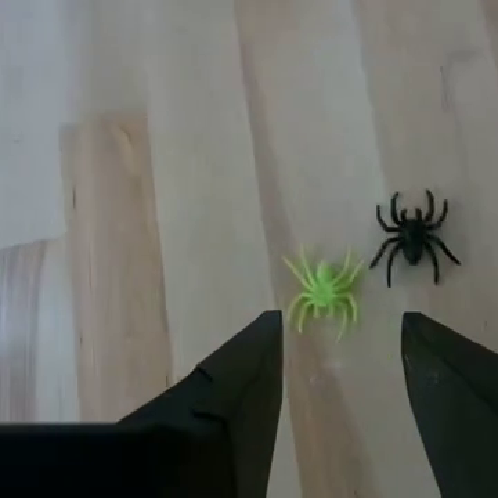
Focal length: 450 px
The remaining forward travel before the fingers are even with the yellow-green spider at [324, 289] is 0.047 m.
